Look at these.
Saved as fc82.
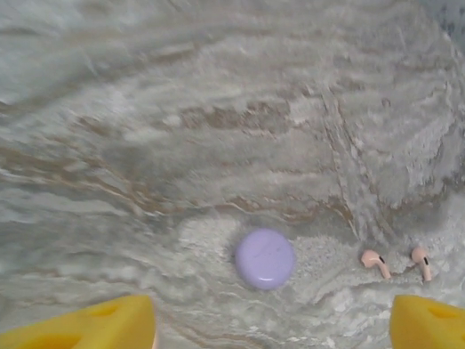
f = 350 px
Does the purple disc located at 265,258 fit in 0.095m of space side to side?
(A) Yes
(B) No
A
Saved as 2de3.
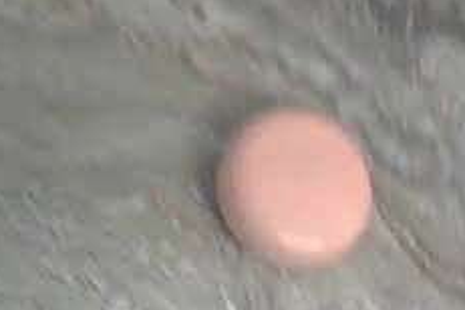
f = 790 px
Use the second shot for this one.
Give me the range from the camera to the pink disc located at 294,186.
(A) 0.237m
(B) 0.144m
A
